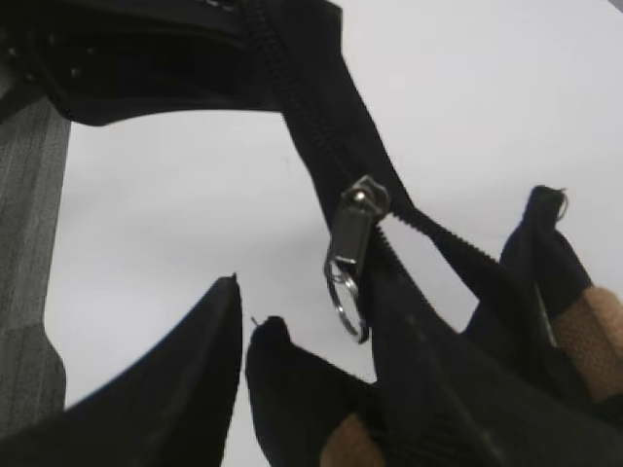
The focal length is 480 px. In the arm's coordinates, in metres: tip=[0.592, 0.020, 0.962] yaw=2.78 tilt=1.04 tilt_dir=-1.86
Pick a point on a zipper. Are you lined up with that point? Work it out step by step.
Zipper: at (352, 255)
Spot straight below the gripper: (350, 448)
Gap right in the image ≈ 0.012 m
Gap up in the image ≈ 0.007 m
Image right, in the arm's axes = (cos(yaw), sin(yaw)) = (cos(2.78), sin(2.78)) = (-0.935, 0.354)
Image up, in the arm's axes = (-sin(yaw), cos(yaw)) = (-0.354, -0.935)
Move = gap right × image right + gap up × image up = 0.012 × (-0.935, 0.354) + 0.007 × (-0.354, -0.935) = (-0.014, -0.002) m
Target = tip + move = (0.592, 0.020) + (-0.014, -0.002) = (0.578, 0.018) m
Distance to move = √((-0.014)² + (-0.002)²) = 0.014 m
Lined up (within 0.02 m)? 0.014 < 0.02, so yes
